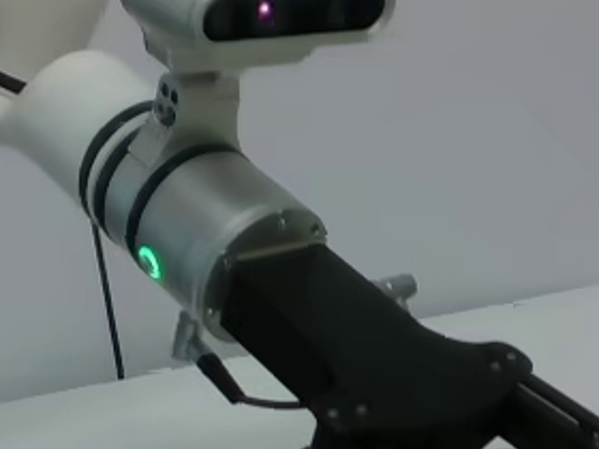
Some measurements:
If you measured straight from point (20, 33) to point (512, 253) with a ruler, what would you get?
(1) 101 millimetres
(2) 223 millimetres
(3) 46 millimetres
(4) 490 millimetres
-> 4
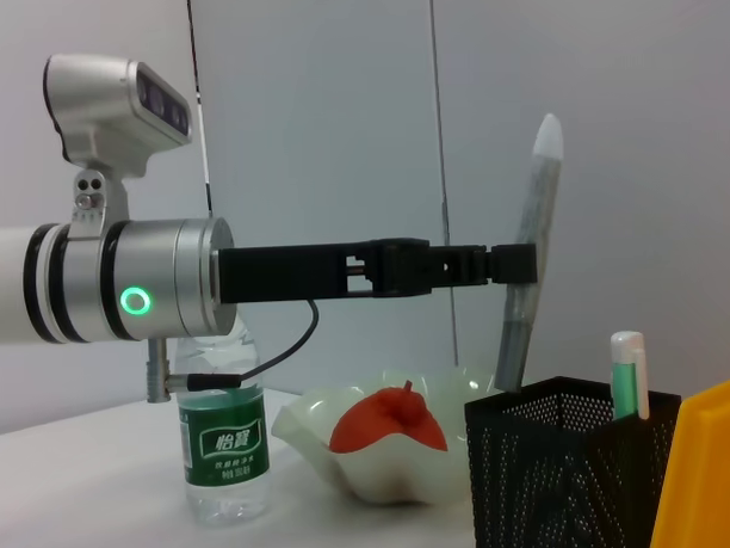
If you measured straight from the fruit plate @ (332, 456) to point (97, 463) with a ruler, what would you get?
(1) 140 millimetres
(2) 289 millimetres
-> 2
